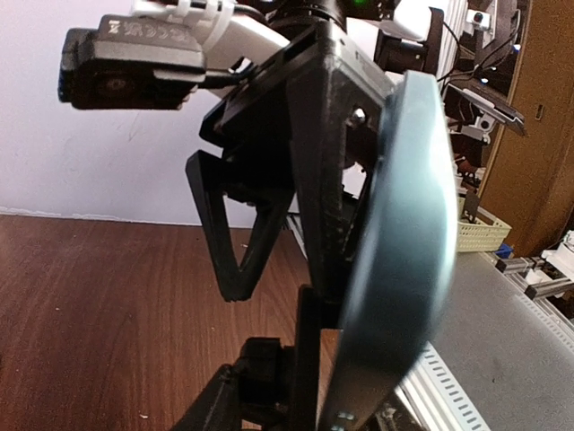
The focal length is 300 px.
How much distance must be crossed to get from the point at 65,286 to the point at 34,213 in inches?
13.21

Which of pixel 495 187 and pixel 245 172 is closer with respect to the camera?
pixel 245 172

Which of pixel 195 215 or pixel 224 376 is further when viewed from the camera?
pixel 195 215

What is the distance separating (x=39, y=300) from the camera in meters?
0.301

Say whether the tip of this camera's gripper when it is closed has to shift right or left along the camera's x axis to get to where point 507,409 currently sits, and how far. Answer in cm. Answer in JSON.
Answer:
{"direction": "right", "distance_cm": 28.1}

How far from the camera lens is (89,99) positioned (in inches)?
3.44

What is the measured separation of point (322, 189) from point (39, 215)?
0.697 m

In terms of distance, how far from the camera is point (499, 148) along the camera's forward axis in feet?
7.941

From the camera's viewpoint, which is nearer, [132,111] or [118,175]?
[132,111]

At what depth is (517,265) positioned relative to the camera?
2.101 ft

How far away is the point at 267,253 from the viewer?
0.162 metres

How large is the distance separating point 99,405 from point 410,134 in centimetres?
33.4

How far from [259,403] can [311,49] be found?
0.403 feet

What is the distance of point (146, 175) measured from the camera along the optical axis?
561 mm

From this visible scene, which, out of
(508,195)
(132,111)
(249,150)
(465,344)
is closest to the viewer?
(249,150)

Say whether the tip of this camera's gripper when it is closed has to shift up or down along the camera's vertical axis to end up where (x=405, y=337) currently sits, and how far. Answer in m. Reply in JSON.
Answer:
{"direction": "up", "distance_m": 0.035}

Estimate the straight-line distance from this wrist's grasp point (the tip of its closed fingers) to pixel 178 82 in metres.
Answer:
0.113

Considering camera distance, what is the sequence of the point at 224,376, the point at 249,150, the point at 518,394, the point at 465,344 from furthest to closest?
the point at 465,344
the point at 518,394
the point at 249,150
the point at 224,376

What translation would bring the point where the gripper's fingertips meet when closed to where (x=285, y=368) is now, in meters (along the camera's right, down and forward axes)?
(-0.004, -0.005, 0.000)

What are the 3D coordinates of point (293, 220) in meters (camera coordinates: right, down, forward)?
(-0.003, -0.010, 0.671)

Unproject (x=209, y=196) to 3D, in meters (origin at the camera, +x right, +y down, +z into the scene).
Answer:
(-0.042, -0.014, 0.145)

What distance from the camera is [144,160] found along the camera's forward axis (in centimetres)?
54.6

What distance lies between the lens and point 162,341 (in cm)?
31.5

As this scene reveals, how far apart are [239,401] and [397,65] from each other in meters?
0.446

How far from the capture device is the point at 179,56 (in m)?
0.089

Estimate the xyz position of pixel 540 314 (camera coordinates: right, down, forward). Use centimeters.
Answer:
(53.7, 19.6, 49.0)

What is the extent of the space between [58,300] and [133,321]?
12.0 cm
